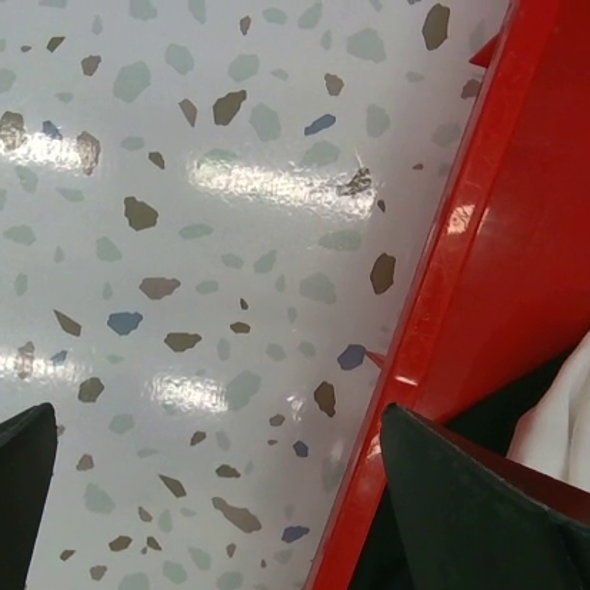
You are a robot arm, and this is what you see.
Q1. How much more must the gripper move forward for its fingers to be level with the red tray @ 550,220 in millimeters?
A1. 143

